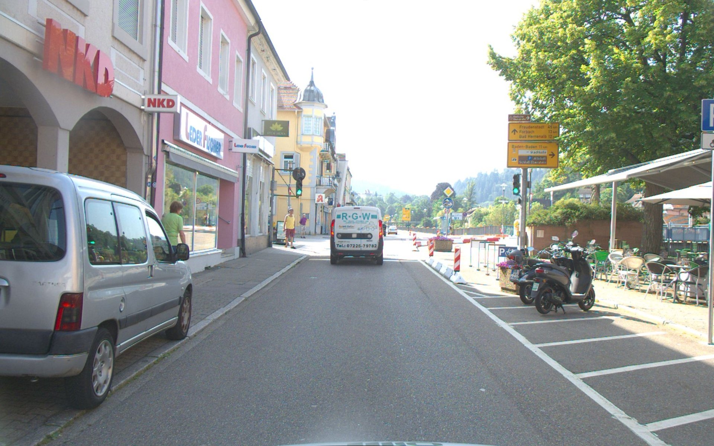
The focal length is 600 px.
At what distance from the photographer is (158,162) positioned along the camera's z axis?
1207 centimetres

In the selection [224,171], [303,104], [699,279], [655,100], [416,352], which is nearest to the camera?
[416,352]

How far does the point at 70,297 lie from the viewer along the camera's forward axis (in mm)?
4302

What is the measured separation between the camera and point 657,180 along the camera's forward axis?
67.7 feet

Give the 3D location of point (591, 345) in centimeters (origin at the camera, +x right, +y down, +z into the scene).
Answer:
(290, 152, 762)

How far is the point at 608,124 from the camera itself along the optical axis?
19972 millimetres

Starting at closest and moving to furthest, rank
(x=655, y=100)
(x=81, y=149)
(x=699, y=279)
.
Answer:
(x=81, y=149)
(x=699, y=279)
(x=655, y=100)

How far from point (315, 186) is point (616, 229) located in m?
34.1

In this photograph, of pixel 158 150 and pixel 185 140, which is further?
pixel 185 140

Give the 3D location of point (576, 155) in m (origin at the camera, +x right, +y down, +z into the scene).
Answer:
(9.78, -2.77, 27.44)

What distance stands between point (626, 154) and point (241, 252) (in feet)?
50.0

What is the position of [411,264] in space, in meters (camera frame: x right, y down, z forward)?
(1.63, 1.42, 20.03)

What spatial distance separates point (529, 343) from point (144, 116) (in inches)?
311

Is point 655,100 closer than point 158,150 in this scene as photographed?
No

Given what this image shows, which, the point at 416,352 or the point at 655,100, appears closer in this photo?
the point at 416,352

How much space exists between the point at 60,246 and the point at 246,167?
16909 millimetres

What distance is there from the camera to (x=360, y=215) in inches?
754

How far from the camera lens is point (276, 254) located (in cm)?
2249

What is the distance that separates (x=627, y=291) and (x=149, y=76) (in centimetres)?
1134

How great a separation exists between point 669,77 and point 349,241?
11618 mm

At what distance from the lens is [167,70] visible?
486 inches

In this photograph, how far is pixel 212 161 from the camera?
16239 millimetres

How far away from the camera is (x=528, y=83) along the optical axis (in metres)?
22.7
